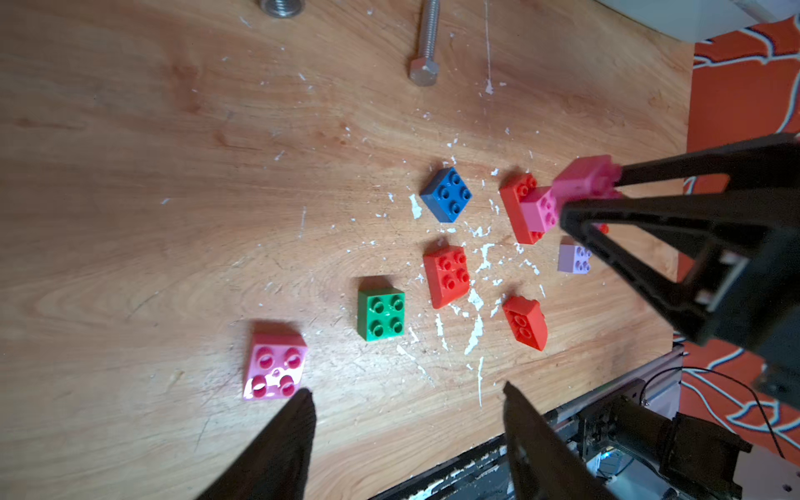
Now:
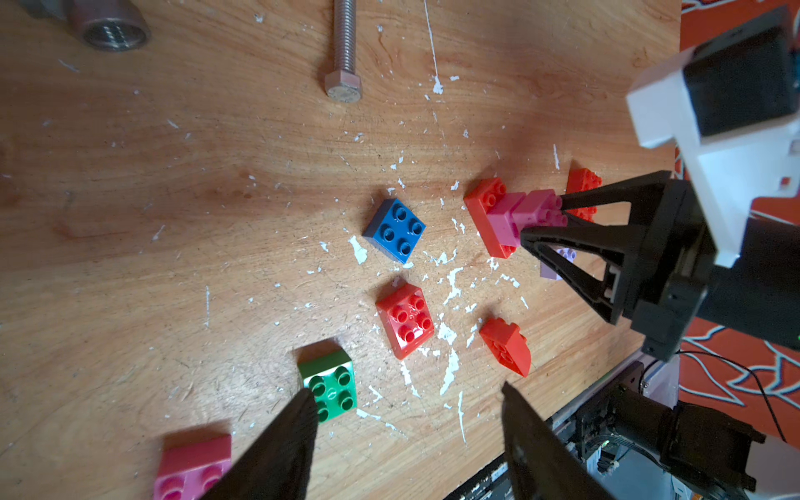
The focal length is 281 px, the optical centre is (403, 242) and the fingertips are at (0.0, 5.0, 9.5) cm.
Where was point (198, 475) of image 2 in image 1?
[283, 352]
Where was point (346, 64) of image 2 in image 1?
[427, 54]
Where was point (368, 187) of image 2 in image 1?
[428, 157]
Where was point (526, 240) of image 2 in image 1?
[569, 219]
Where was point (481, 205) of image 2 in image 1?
[515, 194]
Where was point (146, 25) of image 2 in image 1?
[304, 1]
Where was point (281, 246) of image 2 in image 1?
[360, 189]
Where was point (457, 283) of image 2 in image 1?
[488, 256]
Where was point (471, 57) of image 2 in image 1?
[517, 69]
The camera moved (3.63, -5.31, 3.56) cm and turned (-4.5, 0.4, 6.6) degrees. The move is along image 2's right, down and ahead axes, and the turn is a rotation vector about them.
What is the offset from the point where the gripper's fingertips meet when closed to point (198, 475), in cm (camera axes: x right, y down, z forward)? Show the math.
Match in image 1: (283, 352)
Lens distortion: small
Corrected for the turn = (283, 352) rotated by (4.5, -0.4, -6.6) degrees = (296, 340)
Disparity in y = 340 - 475 = -135 px
Pixels from centre = 340 - 242 = 98 px
Depth = (focal length * move down - pixels from centre * move ahead) / disparity = (281 * (-5.31) - 98 * 3.56) / (-135) = (-1492.11 - 348.88) / (-135) = -1840.99 / (-135) = 13.6 cm
Right of the camera: about -10.0 cm
Down from the camera: about 10.6 cm
From the fingertips = (right, down, depth) - fingertips = (-10.0, 10.6, 13.6) - (0.0, 5.0, 9.5) = (-10.0, 5.6, 4.1) cm
Between the fingers? no
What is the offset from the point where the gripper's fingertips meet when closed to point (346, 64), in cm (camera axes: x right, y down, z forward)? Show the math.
Match in image 1: (427, 54)
Lens distortion: small
Corrected for the turn = (427, 54) rotated by (4.5, -0.4, -6.6) degrees = (402, 19)
Disparity in x = 402 - 346 = 56 px
Pixels from centre = 402 - 403 = -1 px
Depth = (focal length * move right - pixels from centre * move ahead) / disparity = (281 * 3.63 - (-1) * 3.56) / 56 = (1020.03 - (-3.56)) / 56 = 1023.59 / 56 = 18.3 cm
Right of the camera: about -3.8 cm
Down from the camera: about -10.9 cm
From the fingertips = (right, down, depth) - fingertips = (-3.8, -10.9, 18.3) - (0.0, 5.0, 9.5) = (-3.8, -15.9, 8.8) cm
Between the fingers? no
